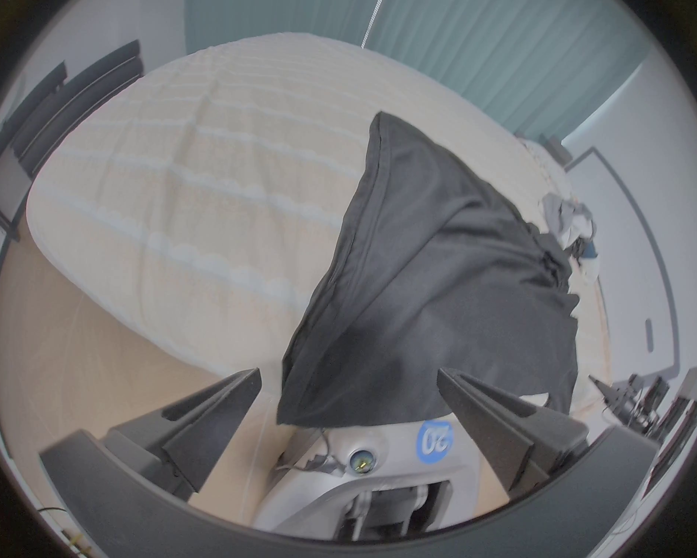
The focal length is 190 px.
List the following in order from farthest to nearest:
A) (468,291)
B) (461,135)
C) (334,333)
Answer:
1. (461,135)
2. (468,291)
3. (334,333)

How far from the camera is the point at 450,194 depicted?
0.751 ft

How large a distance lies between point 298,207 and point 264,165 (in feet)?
0.220

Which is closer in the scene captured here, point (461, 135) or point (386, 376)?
point (386, 376)

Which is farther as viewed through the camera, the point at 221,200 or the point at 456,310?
the point at 456,310

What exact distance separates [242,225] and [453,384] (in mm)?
180

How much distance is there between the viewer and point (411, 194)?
0.668ft

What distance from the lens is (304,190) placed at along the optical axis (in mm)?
174

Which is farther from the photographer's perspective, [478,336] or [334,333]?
[478,336]

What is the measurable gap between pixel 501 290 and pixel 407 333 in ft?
0.523

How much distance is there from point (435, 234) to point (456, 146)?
0.306m

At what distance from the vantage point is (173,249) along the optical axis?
0.121 metres

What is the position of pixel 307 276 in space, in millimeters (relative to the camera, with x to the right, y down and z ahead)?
(-32, -2, 149)

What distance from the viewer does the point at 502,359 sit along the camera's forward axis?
0.173 m

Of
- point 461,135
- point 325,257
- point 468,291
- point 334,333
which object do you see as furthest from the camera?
point 461,135

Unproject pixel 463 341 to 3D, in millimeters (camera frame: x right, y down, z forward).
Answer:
(110, 60, 163)

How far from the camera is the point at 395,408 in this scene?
0.445ft

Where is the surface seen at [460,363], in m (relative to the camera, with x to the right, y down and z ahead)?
(0.104, 0.079, 0.156)

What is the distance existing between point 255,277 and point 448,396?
14.4 centimetres

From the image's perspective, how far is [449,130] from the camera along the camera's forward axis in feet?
1.171

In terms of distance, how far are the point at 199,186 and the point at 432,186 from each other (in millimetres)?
263

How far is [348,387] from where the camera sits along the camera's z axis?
0.419 feet

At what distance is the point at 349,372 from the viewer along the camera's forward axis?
0.423 ft
